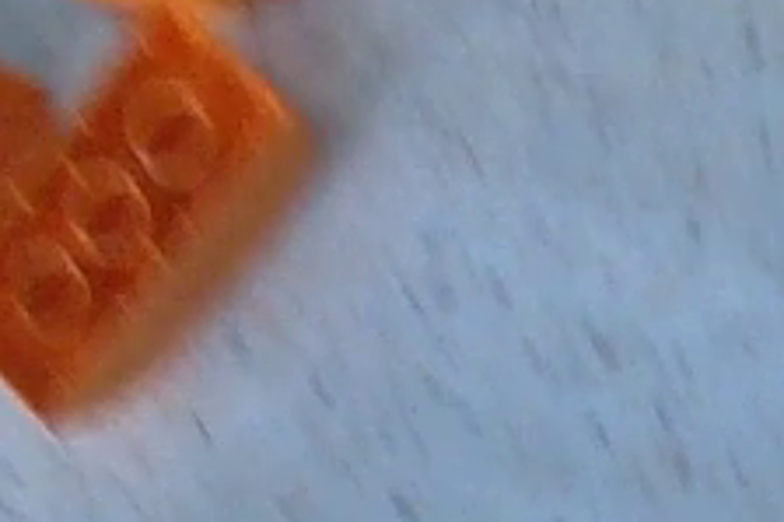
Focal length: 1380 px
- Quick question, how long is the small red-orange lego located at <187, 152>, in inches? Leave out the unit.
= 2.5
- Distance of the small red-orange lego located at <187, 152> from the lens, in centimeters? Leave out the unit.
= 20.9
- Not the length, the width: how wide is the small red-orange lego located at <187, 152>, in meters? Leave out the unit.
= 0.032
